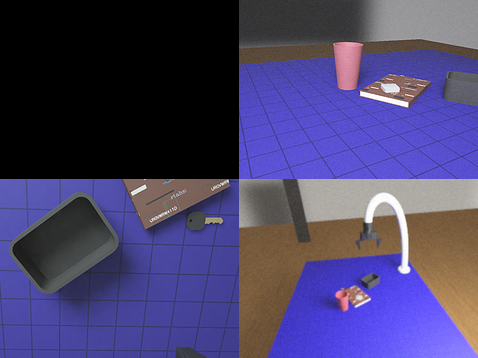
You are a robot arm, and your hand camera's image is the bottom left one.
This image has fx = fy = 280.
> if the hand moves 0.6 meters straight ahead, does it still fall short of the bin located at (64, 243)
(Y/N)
N.
